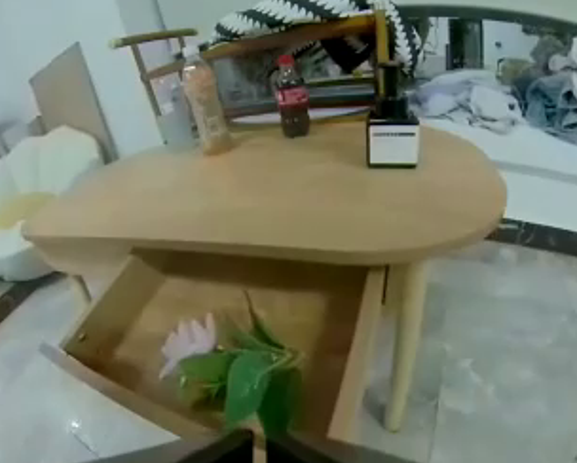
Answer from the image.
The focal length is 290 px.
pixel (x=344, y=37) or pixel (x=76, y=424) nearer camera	Pixel (x=76, y=424)
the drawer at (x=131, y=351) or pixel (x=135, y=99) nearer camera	The drawer at (x=131, y=351)
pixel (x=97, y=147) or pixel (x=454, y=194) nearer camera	Pixel (x=454, y=194)
